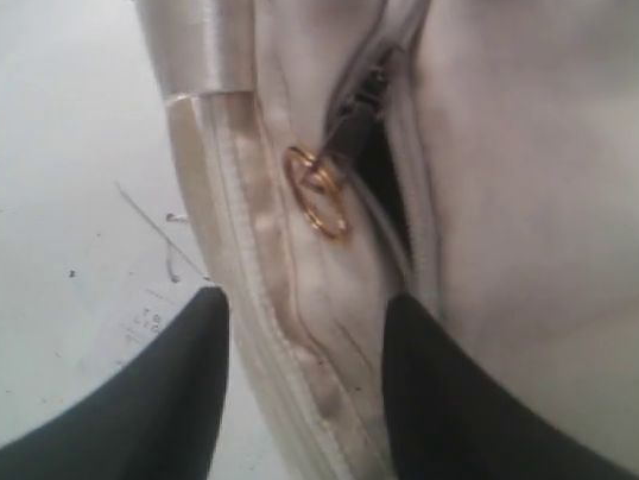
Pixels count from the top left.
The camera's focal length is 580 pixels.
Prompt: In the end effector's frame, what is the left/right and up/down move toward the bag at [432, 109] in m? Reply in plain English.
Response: Aiming the tool tip at the bag at [432, 109] without moving forward requires 0.032 m right and 0.038 m up.

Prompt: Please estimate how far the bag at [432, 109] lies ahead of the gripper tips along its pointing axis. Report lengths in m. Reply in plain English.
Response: Projected onto the approach axis, the distance from the fingertips to the bag at [432, 109] comes to 0.041 m.

